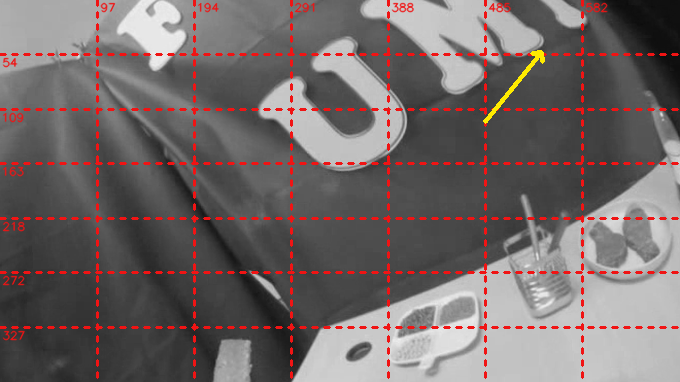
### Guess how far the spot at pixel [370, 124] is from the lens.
82 cm.

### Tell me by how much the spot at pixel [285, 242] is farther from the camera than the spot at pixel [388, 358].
42 cm.

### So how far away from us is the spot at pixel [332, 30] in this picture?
78 cm.

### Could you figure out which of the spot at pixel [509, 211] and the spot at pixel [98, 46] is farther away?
The spot at pixel [98, 46].

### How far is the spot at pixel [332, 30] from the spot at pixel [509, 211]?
64 cm.

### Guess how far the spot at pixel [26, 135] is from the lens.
64 cm.

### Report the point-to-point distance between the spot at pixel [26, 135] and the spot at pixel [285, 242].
86 cm.

